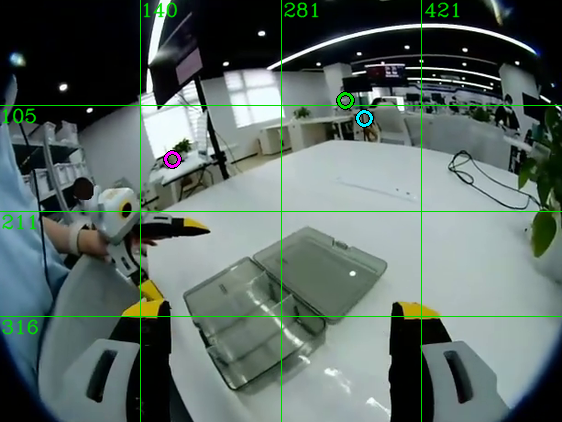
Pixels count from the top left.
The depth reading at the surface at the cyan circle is 3.2 meters.
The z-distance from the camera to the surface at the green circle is 3.5 meters.
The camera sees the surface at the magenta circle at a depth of 2.9 meters.
